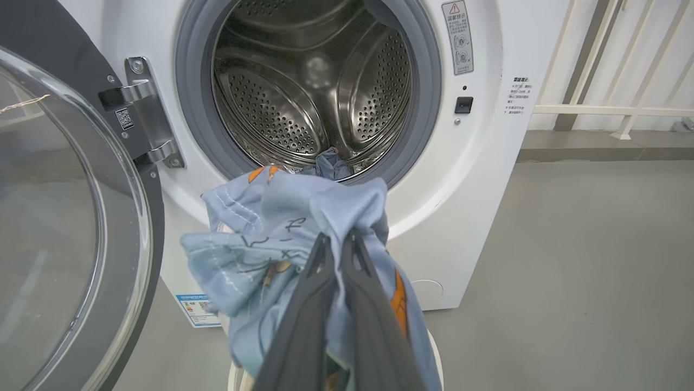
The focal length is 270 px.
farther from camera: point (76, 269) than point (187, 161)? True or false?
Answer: false
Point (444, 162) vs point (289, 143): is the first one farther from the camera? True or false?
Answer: false
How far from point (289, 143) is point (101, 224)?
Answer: Close to 47.5 cm.
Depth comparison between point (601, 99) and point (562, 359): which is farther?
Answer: Point (601, 99) is farther.
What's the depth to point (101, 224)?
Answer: The depth is 23.4 cm.
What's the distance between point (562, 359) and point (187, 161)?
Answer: About 75.5 cm, straight-line.
